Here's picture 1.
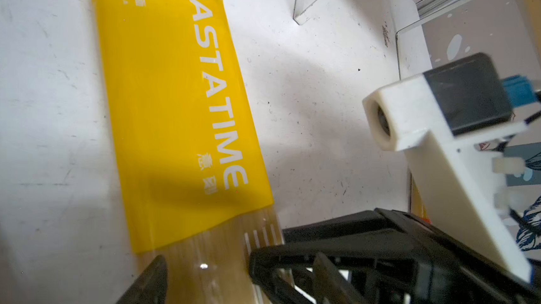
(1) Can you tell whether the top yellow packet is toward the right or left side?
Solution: left
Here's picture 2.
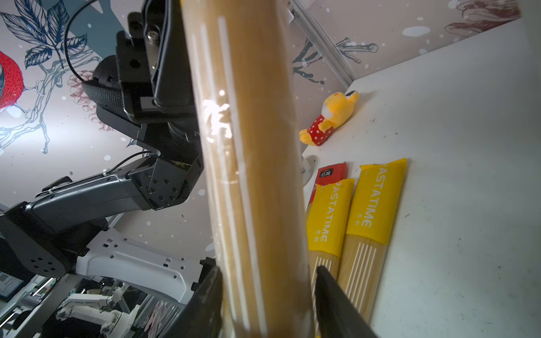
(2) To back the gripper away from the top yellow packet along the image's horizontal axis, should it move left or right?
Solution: left
